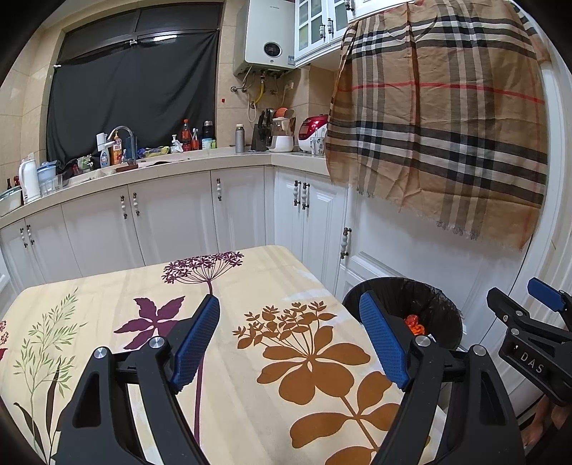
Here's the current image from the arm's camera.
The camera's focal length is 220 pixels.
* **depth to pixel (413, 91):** 14 inches.
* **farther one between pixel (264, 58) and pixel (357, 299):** Pixel (264, 58).
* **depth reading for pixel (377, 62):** 16 inches.
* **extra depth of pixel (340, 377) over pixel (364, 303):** 4 inches.
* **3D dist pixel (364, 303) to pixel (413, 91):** 20 inches.
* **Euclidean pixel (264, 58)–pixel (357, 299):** 60 inches.
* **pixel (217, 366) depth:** 8 inches.
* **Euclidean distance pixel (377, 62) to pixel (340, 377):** 27 inches.
